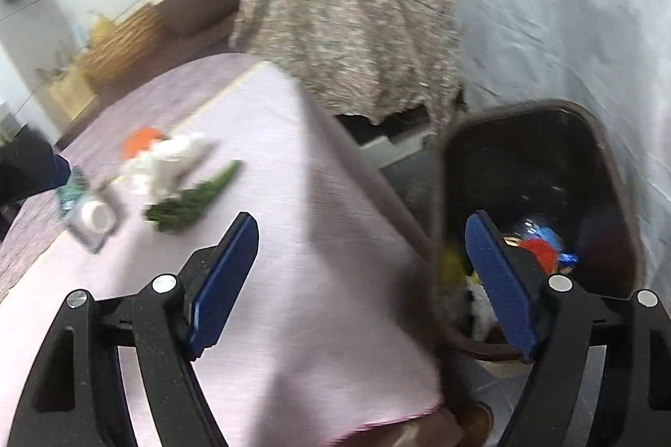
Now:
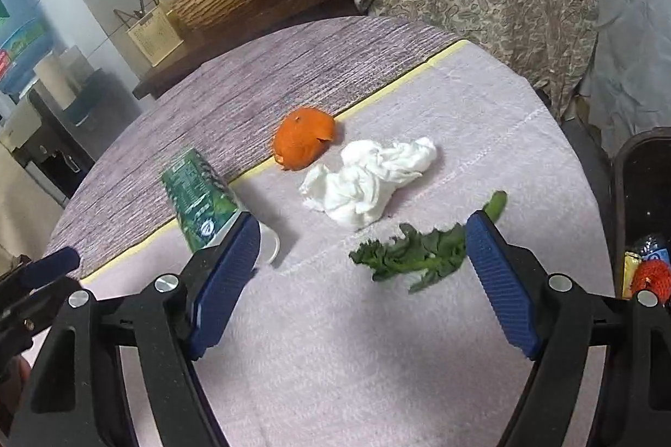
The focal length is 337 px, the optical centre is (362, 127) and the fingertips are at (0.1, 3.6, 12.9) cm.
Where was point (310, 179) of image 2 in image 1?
[125, 168]
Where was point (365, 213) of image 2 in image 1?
[156, 188]
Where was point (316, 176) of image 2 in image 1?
[128, 165]
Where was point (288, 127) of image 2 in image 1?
[130, 142]
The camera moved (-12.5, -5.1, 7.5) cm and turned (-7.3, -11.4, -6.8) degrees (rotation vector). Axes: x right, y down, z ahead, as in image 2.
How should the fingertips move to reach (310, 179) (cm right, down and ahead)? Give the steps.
Match in image 1: (125, 168)
Lens distortion: too large to triangulate
Depth by eye ≈ 20.4 cm
Right of the camera = (x - centre x) * depth / focal length = (310 - 362) * 20.4 / 337 = -3.1 cm
Down from the camera = (y - centre y) * depth / focal length = (179 - 127) * 20.4 / 337 = 3.1 cm
Offset = (right, down, depth) - fingertips = (-3.1, 3.1, 20.4) - (0.1, 3.6, 12.9) = (-3.2, -0.5, 7.5) cm
Would closing now pinch that exact spot? no
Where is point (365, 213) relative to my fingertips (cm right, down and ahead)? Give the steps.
Match in image 1: (156, 188)
Lens distortion: too large to triangulate
Depth by eye ≈ 19.4 cm
Right of the camera ≈ 0.2 cm
Down from the camera ≈ 5.1 cm
Offset = (right, down, depth) - fingertips = (0.2, 5.1, 19.4) - (0.1, 3.6, 12.9) = (0.1, 1.5, 6.5) cm
Would closing now pinch that exact spot? no
